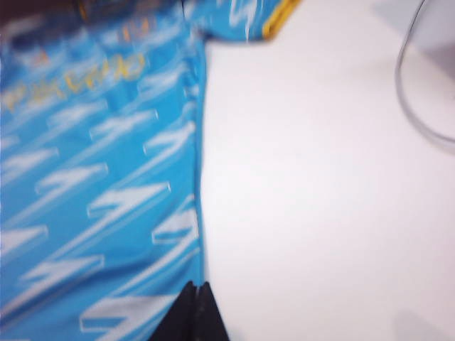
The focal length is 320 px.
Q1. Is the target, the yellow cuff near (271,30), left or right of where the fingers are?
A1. right

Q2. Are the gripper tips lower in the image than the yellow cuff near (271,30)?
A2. yes

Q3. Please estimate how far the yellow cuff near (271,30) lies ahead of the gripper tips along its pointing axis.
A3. 16.5 in

